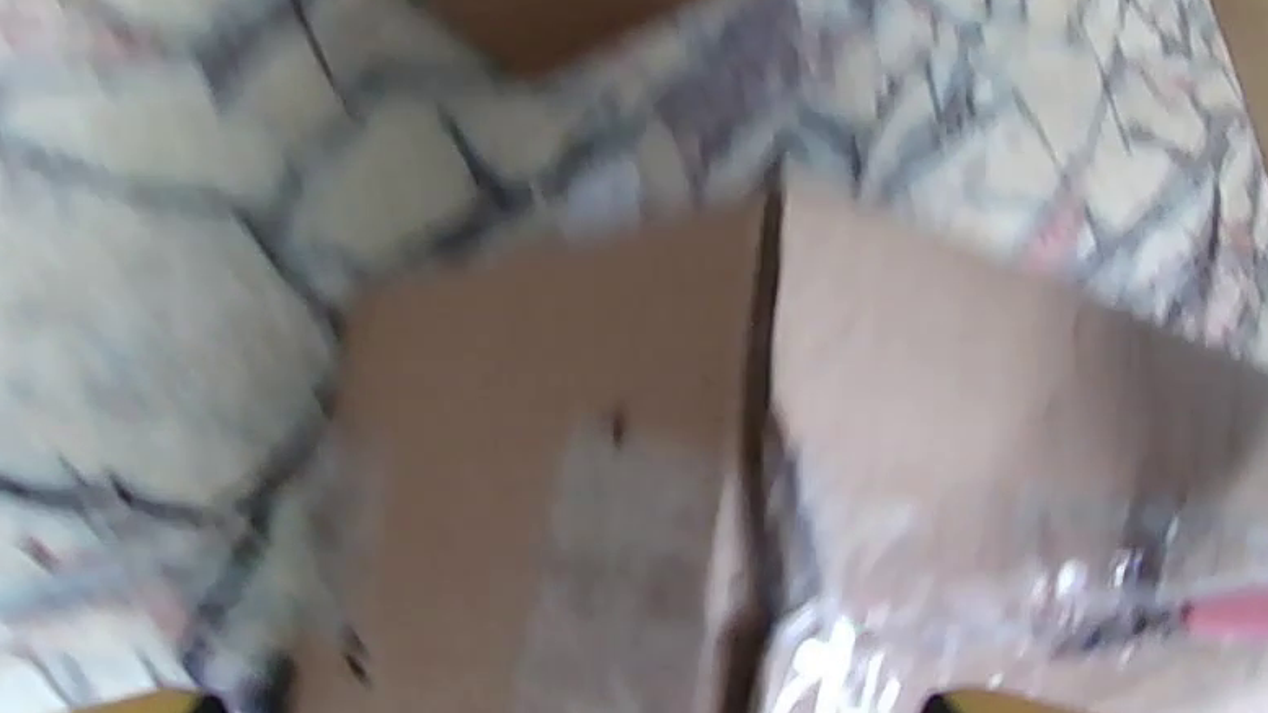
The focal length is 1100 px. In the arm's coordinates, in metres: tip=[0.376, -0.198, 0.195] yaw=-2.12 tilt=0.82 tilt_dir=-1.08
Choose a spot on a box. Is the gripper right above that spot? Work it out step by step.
Box: pixel (712, 490)
Where the gripper would land: (163, 529)
Error right in the image ≈ 0.044 m
Error up in the image ≈ 0.018 m
Image right, in the arm's axes = (cos(yaw), sin(yaw)) = (cos(-2.12), sin(-2.12)) = (-0.522, -0.853)
Image up, in the arm's axes = (-sin(yaw), cos(yaw)) = (0.853, -0.522)
Move = error right · image right + error up · image up = 0.044 · (-0.522, -0.853) + 0.018 · (0.853, -0.522) = (-0.008, -0.047) m
New position = tip + move = (0.376, -0.198) + (-0.008, -0.047) = (0.368, -0.245) m
Length of the move = √((-0.008)² + (-0.047)²) = 0.048 m
Lined up (within 0.02 m)? 0.048 ≥ 0.02, so no
